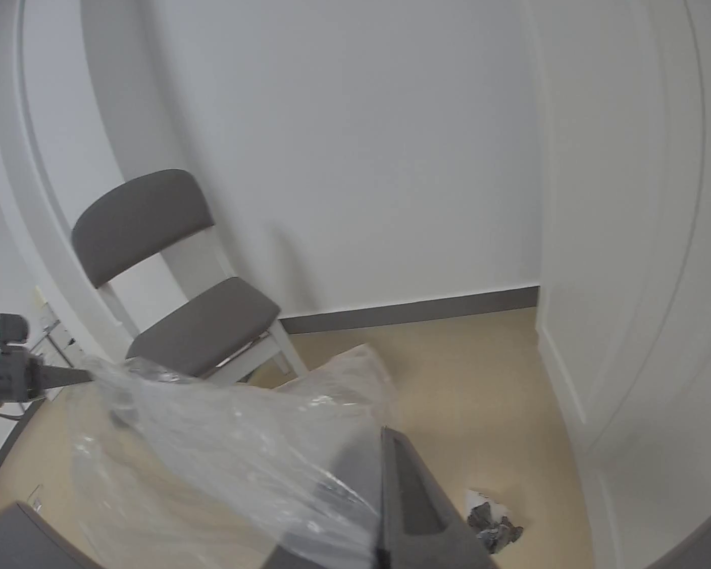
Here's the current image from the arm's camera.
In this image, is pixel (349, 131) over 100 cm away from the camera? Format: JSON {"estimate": false}
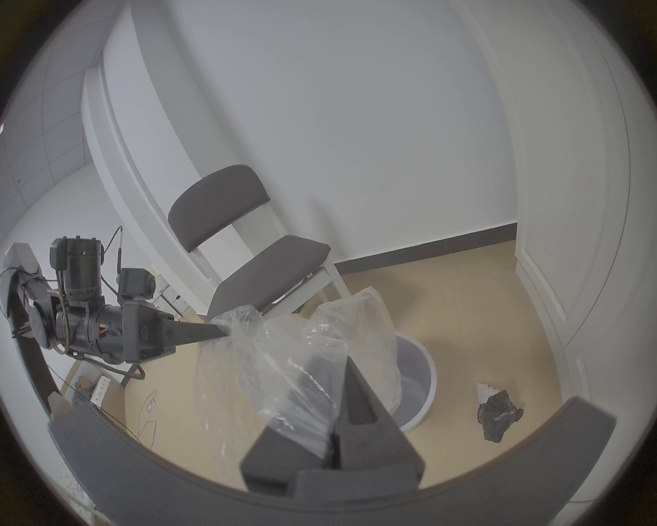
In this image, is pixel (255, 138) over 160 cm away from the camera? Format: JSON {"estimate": false}
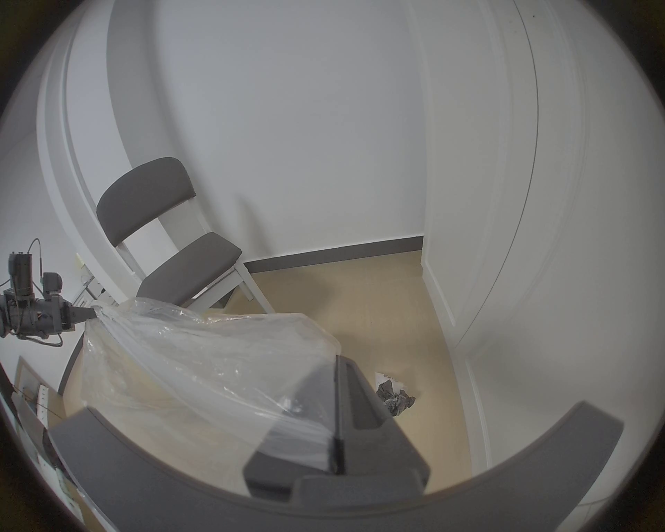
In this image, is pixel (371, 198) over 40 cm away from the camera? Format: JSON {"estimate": true}
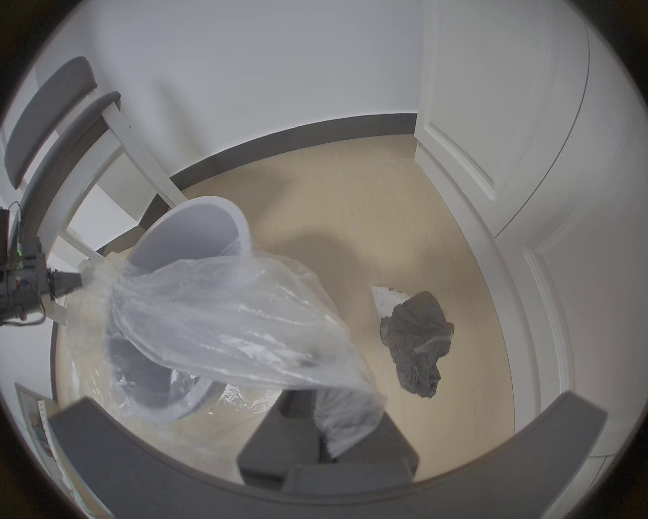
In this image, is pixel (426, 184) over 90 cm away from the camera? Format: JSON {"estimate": false}
